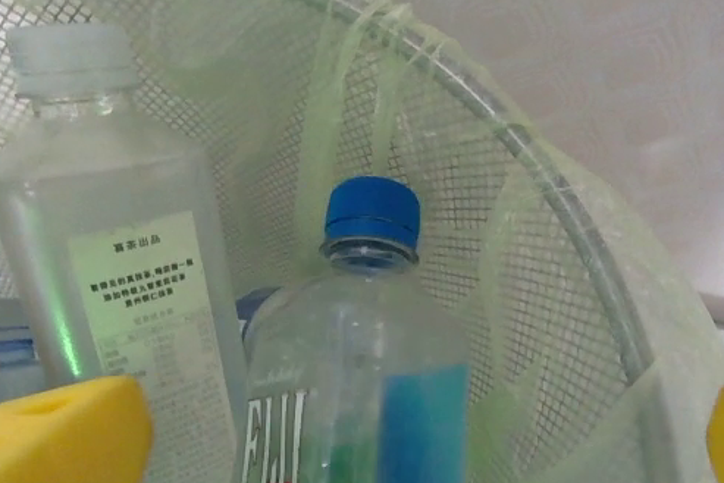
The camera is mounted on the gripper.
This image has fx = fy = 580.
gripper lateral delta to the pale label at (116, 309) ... 8.3 cm left
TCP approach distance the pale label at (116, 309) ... 5.2 cm
